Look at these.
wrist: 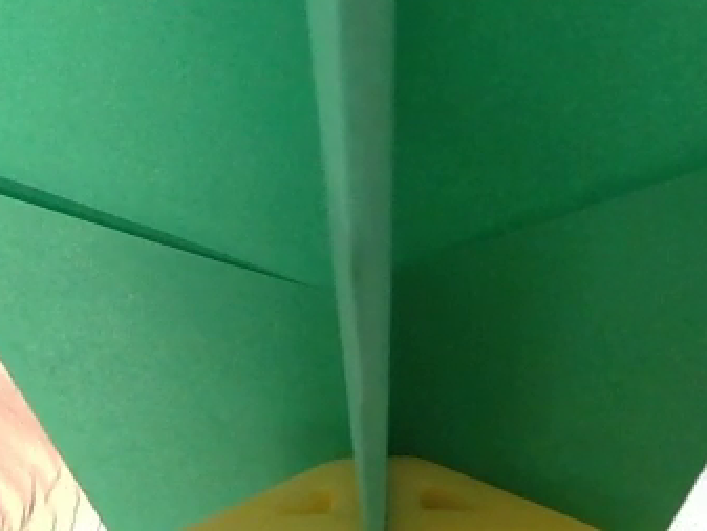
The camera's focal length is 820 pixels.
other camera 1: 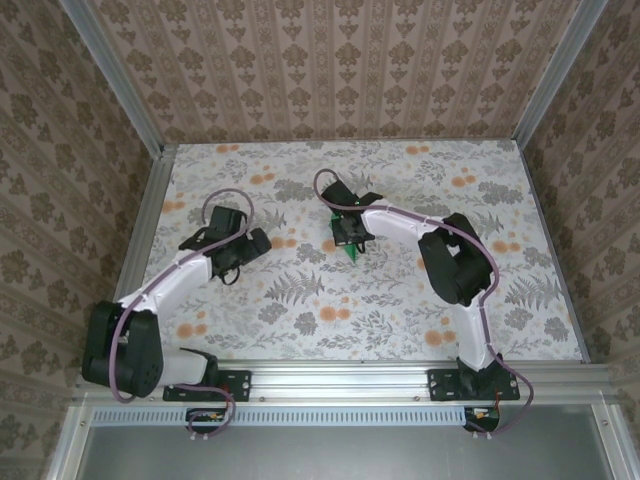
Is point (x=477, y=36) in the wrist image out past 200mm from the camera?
No.
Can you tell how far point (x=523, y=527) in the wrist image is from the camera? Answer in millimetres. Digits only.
75
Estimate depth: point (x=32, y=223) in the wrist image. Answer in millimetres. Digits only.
88
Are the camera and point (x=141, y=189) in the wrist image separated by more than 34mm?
Yes.
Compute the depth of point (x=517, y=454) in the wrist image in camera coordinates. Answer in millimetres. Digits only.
90
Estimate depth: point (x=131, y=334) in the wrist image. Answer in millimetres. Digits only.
91
